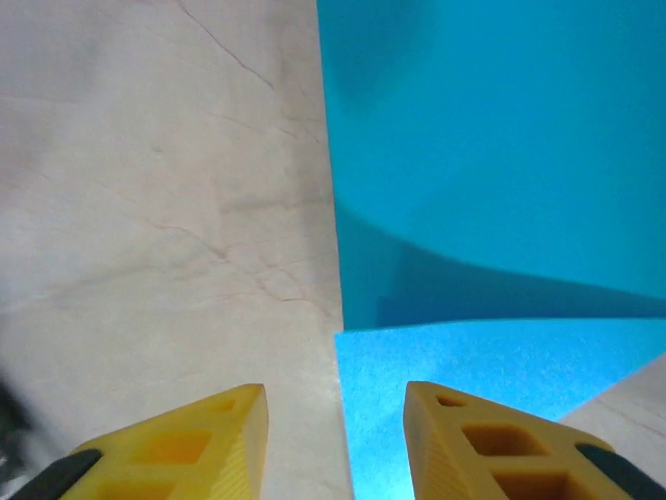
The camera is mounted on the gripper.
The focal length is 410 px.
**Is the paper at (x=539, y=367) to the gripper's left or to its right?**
Right

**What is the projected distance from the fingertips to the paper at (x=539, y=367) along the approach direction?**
2.2 cm

